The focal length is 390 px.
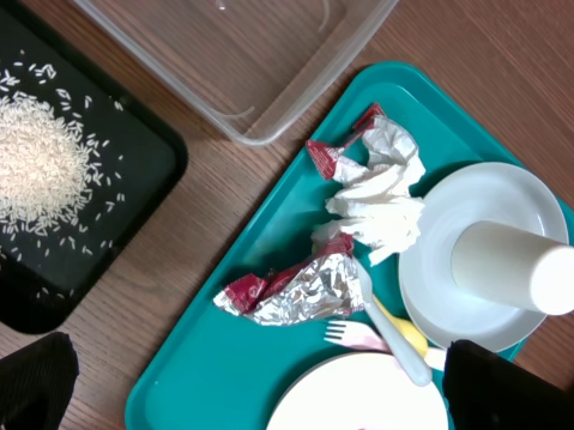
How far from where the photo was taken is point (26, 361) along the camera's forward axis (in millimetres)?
73

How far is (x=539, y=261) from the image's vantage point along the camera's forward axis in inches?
12.32

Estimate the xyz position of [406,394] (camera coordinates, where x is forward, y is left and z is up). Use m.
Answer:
(0.391, -0.118, -0.178)

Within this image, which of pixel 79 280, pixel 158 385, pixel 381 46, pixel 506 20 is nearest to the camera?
pixel 79 280

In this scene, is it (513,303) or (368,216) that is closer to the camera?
(368,216)

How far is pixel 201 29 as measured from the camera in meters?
0.317

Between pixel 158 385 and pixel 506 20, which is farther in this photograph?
pixel 506 20

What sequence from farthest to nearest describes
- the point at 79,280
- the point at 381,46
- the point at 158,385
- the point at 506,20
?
1. the point at 506,20
2. the point at 381,46
3. the point at 158,385
4. the point at 79,280

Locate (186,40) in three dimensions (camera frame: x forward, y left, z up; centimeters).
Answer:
(31.5, 8.3, 14.4)

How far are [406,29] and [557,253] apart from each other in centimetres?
22.8

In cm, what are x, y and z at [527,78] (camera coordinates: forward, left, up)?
(39.9, -23.7, 13.5)

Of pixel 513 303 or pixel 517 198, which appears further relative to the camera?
pixel 517 198

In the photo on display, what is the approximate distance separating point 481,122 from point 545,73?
3.44 inches

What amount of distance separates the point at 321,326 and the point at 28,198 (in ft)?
0.898

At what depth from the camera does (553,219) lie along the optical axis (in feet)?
1.308

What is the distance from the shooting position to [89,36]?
296mm

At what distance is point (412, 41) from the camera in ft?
1.196

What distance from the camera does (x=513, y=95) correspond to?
0.397 m

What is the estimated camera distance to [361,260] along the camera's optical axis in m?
0.369

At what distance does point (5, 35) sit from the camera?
0.914 ft

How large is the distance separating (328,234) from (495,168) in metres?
0.184

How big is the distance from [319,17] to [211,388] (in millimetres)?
342

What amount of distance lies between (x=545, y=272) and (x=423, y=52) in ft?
0.710
